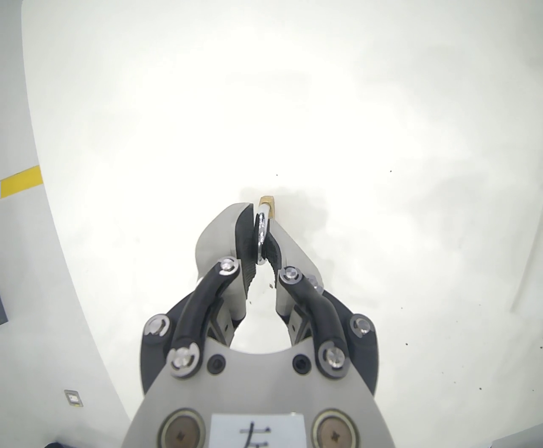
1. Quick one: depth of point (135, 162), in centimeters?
17.3 cm.
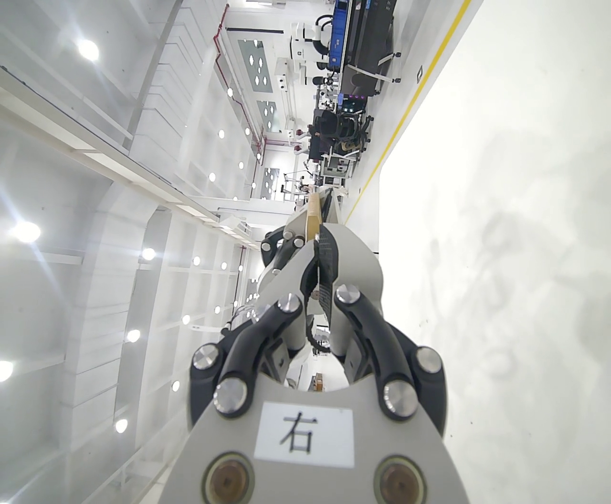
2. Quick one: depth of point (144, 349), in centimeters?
390.5 cm.
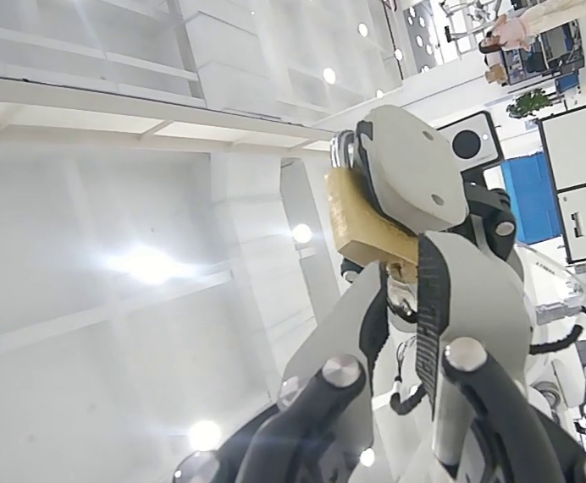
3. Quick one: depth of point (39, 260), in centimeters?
366.1 cm.
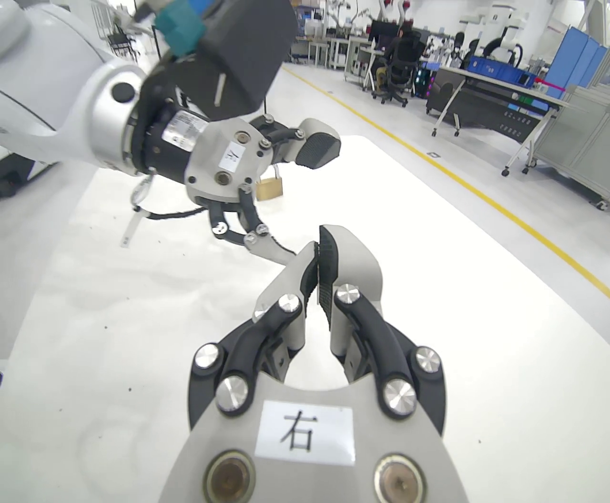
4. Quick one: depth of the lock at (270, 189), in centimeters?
37.1 cm.
